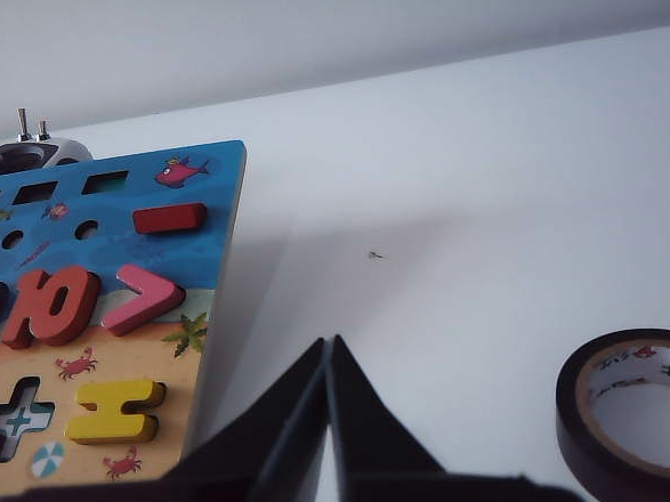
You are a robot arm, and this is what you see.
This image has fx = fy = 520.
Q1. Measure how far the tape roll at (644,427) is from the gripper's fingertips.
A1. 0.114 m

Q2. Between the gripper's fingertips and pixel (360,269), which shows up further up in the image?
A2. pixel (360,269)

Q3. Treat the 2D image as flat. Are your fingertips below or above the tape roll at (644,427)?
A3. above

